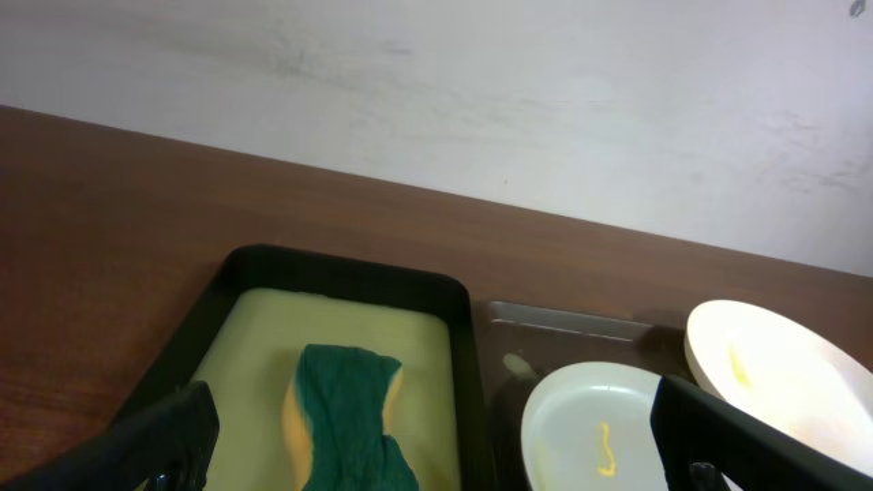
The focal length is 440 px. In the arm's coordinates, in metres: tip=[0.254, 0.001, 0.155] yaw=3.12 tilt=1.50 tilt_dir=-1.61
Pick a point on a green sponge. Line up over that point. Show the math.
Green sponge: at (347, 457)
Going straight down, the gripper lands: below the picture
Offset right in the picture ~ -0.015 m
Offset up in the picture ~ 0.077 m
Picture right, in the arm's axes = (cos(yaw), sin(yaw)) = (cos(3.12), sin(3.12)) = (-1.000, 0.022)
Picture up, in the arm's axes = (-sin(yaw), cos(yaw)) = (-0.022, -1.000)
Move = offset right * picture right + offset up * picture up = -0.015 * (-1.000, 0.022) + 0.077 * (-0.022, -1.000) = (0.013, -0.077) m
New position = tip + move = (0.254, 0.001) + (0.013, -0.077) = (0.267, -0.076) m
Length of the move = sqrt(0.013**2 + (-0.077)**2) = 0.078 m
Lined up before moving (within 0.02 m)? 0.078 >= 0.02, so no
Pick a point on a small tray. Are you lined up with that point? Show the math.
Small tray: at (538, 338)
Going straight down, the gripper lands: below the picture
Offset right in the picture ~ 0.131 m
Offset up in the picture ~ 0.234 m
Picture right, in the arm's axes = (cos(yaw), sin(yaw)) = (cos(3.12), sin(3.12)) = (-1.000, 0.022)
Picture up, in the arm's axes = (-sin(yaw), cos(yaw)) = (-0.022, -1.000)
Move = offset right * picture right + offset up * picture up = 0.131 * (-1.000, 0.022) + 0.234 * (-0.022, -1.000) = (-0.136, -0.231) m
New position = tip + move = (0.254, 0.001) + (-0.136, -0.231) = (0.118, -0.230) m
Length of the move = sqrt((-0.136)**2 + (-0.231)**2) = 0.268 m
Lined up (within 0.02 m)? 0.268 >= 0.02, so no
